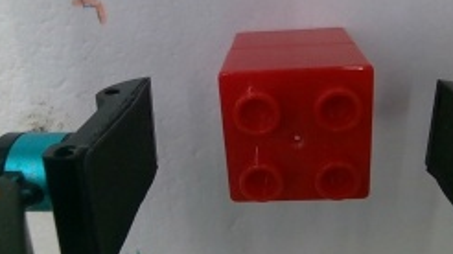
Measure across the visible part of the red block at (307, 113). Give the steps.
True size ~ 3.0 cm
Opposite edges: (222, 116), (371, 112)
Size in the image = sqrt((371 - 222)**2 + (116 - 112)**2) = 149 px
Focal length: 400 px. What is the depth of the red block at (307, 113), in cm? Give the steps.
Distance from the camera = focal length * true size / size in the image = 400 * 3.0 / 149 = 8.1 cm
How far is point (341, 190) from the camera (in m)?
0.085
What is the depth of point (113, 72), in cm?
12.7
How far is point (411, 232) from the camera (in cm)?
13.9
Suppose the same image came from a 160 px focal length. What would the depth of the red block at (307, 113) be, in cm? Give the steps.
Distance from the camera = focal length * true size / size in the image = 160 * 3.0 / 149 = 3.2 cm
